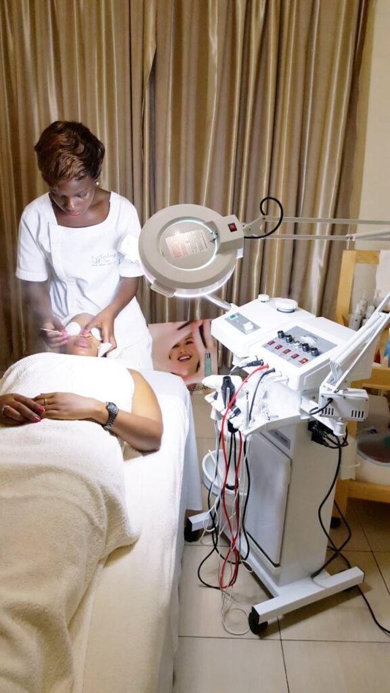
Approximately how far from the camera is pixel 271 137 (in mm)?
2451

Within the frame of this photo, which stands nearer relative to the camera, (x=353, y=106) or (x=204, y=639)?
(x=204, y=639)

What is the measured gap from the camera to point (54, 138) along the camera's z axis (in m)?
1.80

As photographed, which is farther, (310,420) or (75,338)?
(75,338)

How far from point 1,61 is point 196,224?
2062 millimetres

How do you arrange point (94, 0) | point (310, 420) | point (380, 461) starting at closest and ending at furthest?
1. point (310, 420)
2. point (380, 461)
3. point (94, 0)

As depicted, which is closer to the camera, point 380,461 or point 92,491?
point 92,491

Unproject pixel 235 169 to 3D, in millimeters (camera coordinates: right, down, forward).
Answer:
(214, -926, 2561)

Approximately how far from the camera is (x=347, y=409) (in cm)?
110

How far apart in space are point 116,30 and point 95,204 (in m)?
0.96

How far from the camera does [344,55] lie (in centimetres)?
231

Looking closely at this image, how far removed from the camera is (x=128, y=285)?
2.13m

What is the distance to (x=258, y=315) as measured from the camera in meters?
1.47

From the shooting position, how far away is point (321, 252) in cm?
263

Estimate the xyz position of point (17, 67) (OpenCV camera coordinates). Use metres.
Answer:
(-0.84, -1.33, 2.33)

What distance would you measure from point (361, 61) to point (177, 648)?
2.54 metres

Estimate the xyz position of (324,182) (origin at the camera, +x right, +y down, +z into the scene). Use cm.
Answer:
(66, -83, 248)

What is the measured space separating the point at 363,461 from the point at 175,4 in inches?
86.9

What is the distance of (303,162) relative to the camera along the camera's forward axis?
97.8 inches

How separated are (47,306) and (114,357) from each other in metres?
0.37

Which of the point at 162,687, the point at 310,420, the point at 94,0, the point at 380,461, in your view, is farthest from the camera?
the point at 94,0

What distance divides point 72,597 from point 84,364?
0.70 meters

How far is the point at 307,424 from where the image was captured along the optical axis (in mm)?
1285
